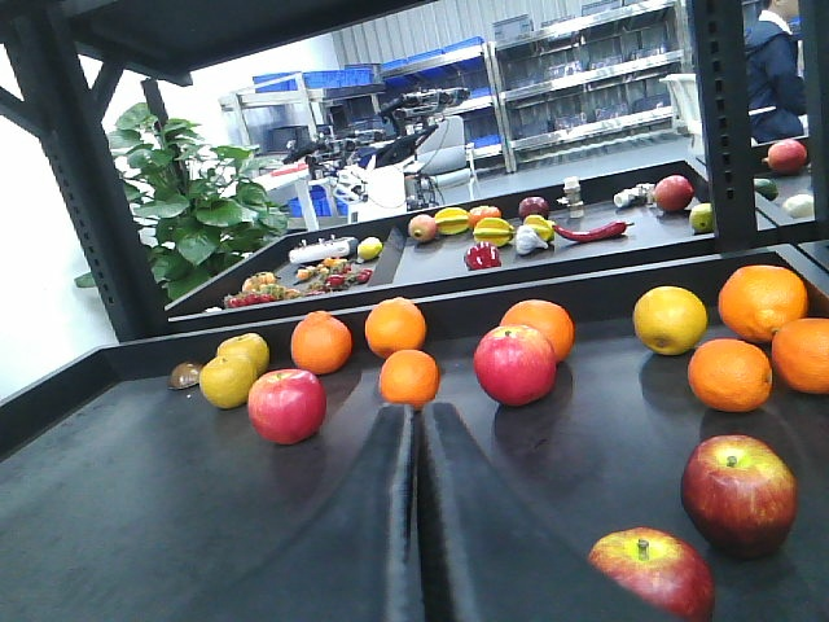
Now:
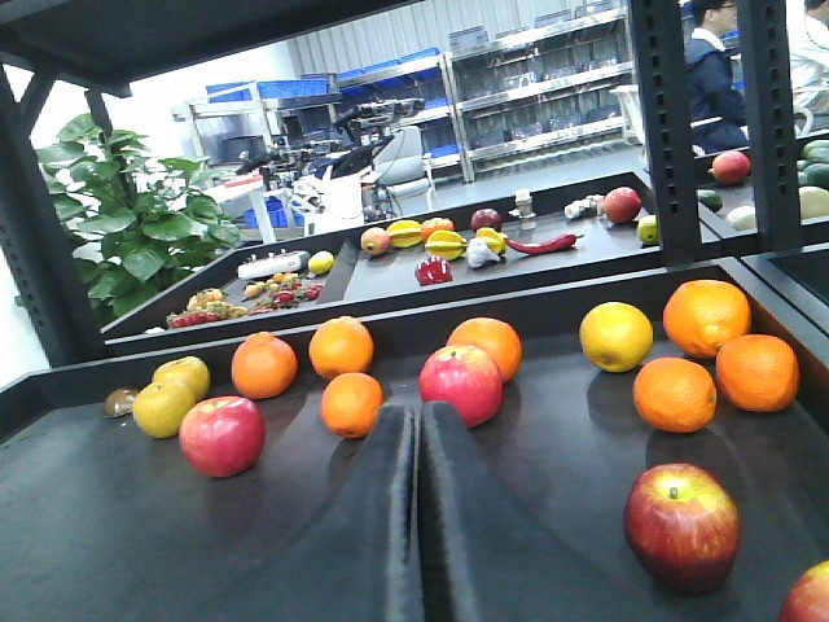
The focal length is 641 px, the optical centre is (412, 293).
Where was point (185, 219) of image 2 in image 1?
[236, 206]
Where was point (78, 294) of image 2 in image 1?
[144, 273]
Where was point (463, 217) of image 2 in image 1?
[510, 204]
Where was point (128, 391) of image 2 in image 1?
[192, 365]
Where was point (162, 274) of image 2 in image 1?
[213, 258]
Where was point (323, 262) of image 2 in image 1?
[372, 247]
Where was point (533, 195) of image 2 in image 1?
[581, 183]
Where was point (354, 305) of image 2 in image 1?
[405, 287]
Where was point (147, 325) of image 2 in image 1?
[205, 305]
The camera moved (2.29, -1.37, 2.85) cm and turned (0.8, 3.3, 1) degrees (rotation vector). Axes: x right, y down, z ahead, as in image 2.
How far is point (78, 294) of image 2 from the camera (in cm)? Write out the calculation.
In image 1: (144, 273)
Lens distortion: small
Corrected for the turn = (144, 273) rotated by (-0.8, -3.3, -1) degrees = (99, 287)
Shift in x = 99 - 78 = 21 px
Pixels from centre = 99 - 412 = -313 px
Depth = (focal length * move right - pixels from centre * move ahead) / shift = (641 * 2.29 - (-313) * 2.85) / 21 = (1467.89 - (-892.05)) / 21 = 2359.94 / 21 = 112.4 cm
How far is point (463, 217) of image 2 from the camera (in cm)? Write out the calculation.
In image 1: (510, 204)
Lens distortion: small
Corrected for the turn = (510, 204) rotated by (-0.8, -3.3, -1) degrees = (471, 212)
Shift in x = 471 - 463 = 8 px, too small to triangulate
Depth ≈ 167.8 cm
